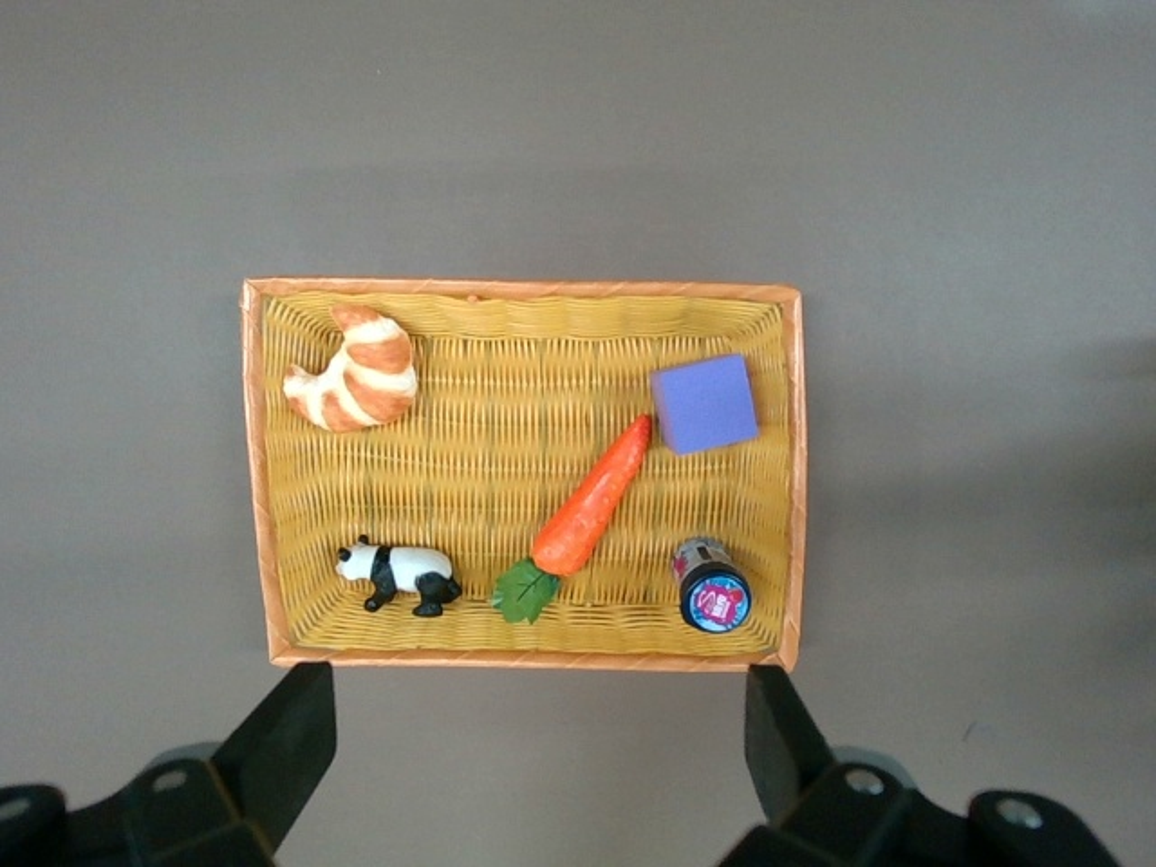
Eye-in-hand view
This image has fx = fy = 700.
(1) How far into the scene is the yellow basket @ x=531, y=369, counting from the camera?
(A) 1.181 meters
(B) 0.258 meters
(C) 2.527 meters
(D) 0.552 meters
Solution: (D) 0.552 meters
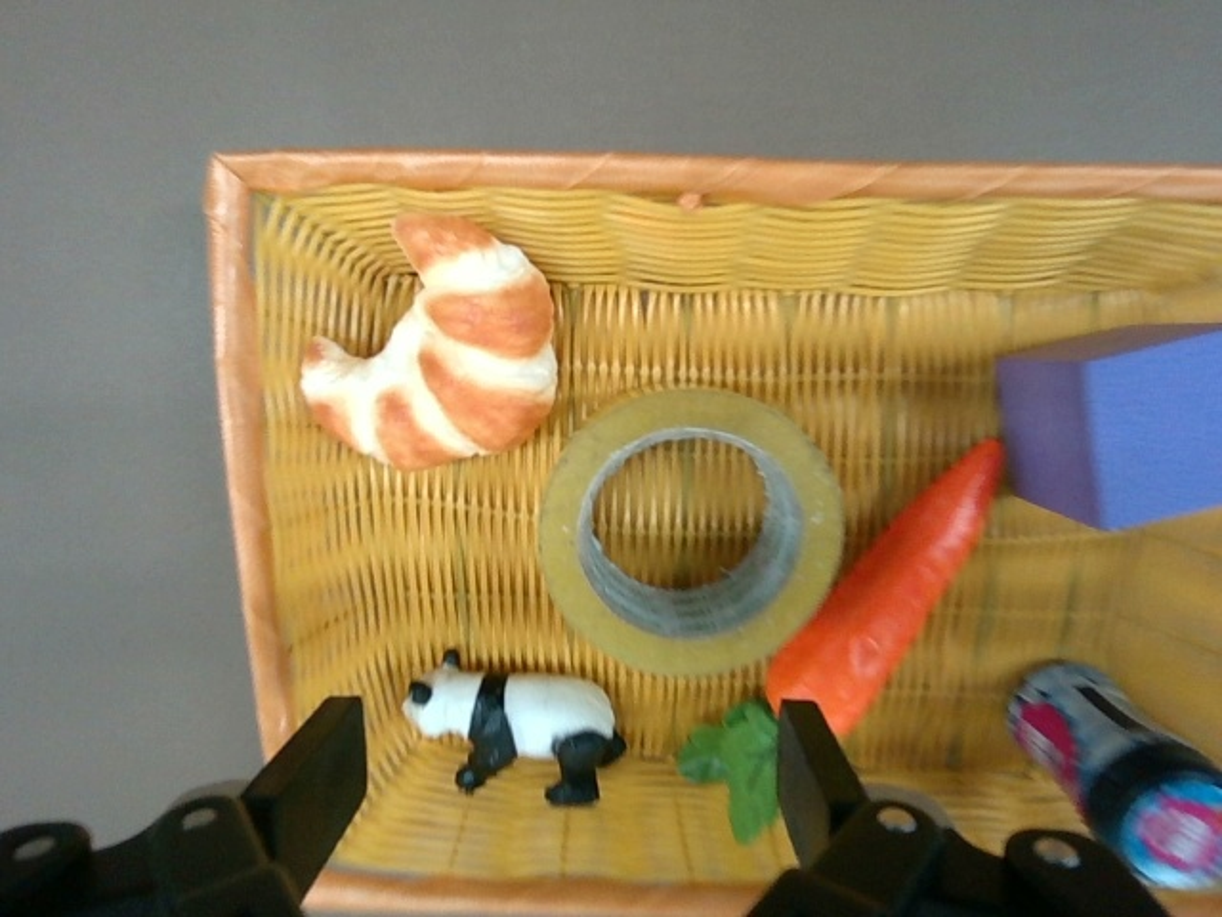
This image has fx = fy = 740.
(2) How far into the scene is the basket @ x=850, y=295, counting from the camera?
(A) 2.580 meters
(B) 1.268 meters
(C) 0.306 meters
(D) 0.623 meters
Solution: (C) 0.306 meters
